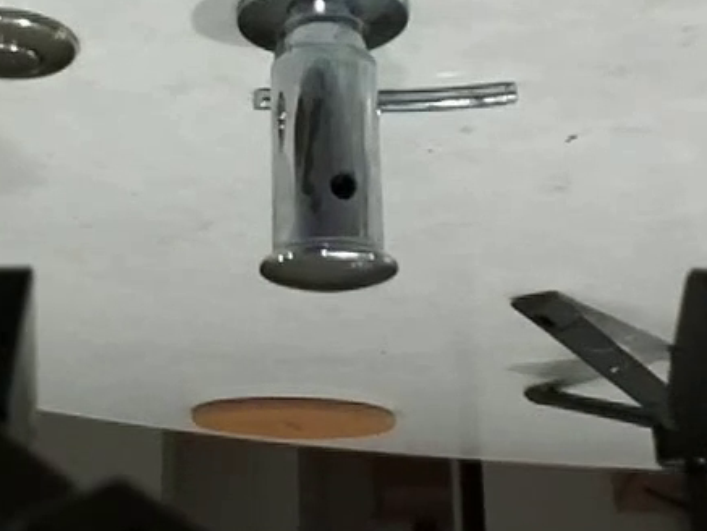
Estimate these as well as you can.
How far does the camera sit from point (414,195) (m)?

0.522

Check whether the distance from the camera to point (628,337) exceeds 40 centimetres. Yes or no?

Yes.

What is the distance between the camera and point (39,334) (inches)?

32.1

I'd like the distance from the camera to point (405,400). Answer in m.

1.095

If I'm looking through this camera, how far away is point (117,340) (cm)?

84.0

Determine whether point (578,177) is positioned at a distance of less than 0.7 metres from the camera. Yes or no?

Yes.

